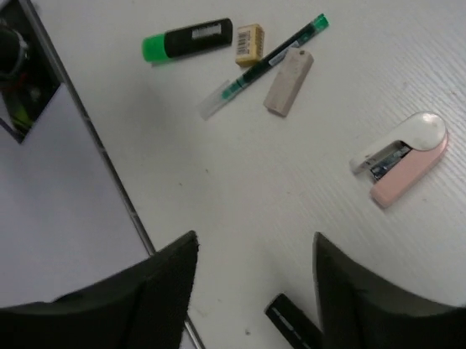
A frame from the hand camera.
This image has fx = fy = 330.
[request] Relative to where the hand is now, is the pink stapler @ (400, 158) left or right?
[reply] Right
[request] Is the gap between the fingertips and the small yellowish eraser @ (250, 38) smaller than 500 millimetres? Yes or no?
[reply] Yes
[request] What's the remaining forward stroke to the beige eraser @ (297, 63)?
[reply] 180 millimetres
